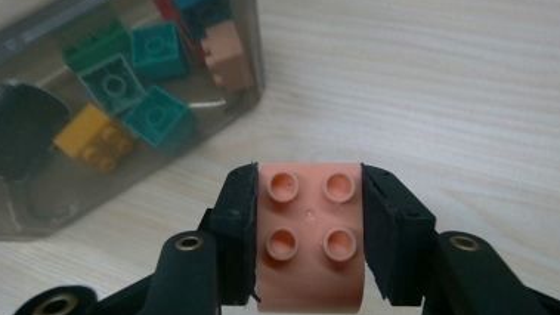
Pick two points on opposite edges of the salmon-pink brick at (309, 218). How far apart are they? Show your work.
Real span ≈ 4.6 cm
Edges: (309, 163), (309, 312)
Apparent span = 312 − 163 = 149 px
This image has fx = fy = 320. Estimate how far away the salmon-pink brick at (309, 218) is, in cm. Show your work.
Depth = focal length × real span / apparent span = 320 × 4.6 / 149 = 9.9 cm
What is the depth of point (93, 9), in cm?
9.5
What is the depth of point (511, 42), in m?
0.219
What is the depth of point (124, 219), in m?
0.208
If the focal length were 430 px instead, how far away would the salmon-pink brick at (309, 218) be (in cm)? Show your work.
Depth = focal length × real span / apparent span = 430 × 4.6 / 149 = 13.3 cm
